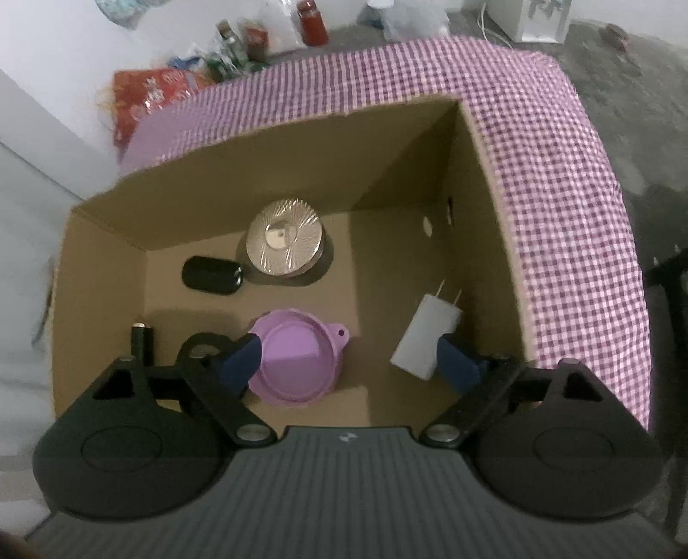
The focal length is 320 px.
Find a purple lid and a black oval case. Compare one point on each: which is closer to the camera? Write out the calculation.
Purple lid: pixel (297, 361), depth ≈ 20.0 cm
Black oval case: pixel (212, 275), depth ≈ 24.4 cm
Compare the depths: 20.0 < 24.4
Closer to the camera: purple lid
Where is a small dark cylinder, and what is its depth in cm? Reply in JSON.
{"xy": [142, 340], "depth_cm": 23.6}
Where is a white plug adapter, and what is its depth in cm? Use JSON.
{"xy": [426, 336], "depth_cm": 17.1}
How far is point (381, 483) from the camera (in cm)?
4.3
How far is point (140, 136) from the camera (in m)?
0.350
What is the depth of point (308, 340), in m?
0.203
